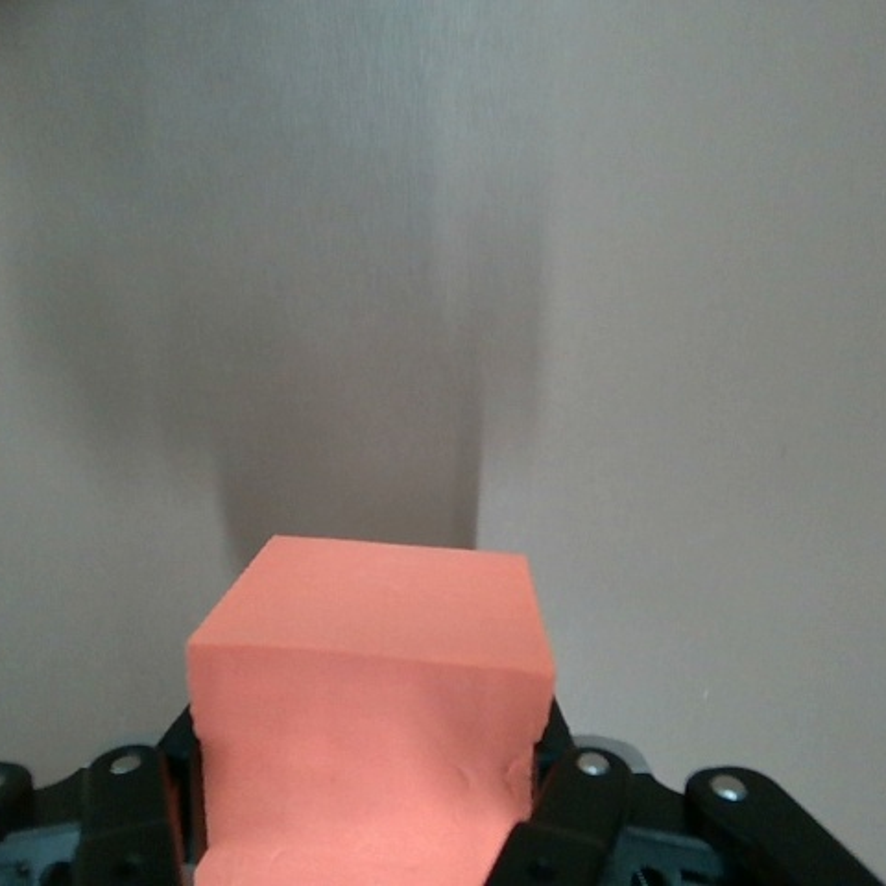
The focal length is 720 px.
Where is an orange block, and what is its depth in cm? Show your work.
Location: (371, 682)
Endpoints: (192, 711), (547, 711)
Size in the image = 547 - 192 = 355 px
True size ≈ 5.9 cm
Distance = focal length · true size / size in the image = 720 · 5.9 / 355 = 12.0 cm
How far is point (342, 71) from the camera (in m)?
0.19
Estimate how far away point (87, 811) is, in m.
0.10
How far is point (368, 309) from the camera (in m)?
0.20
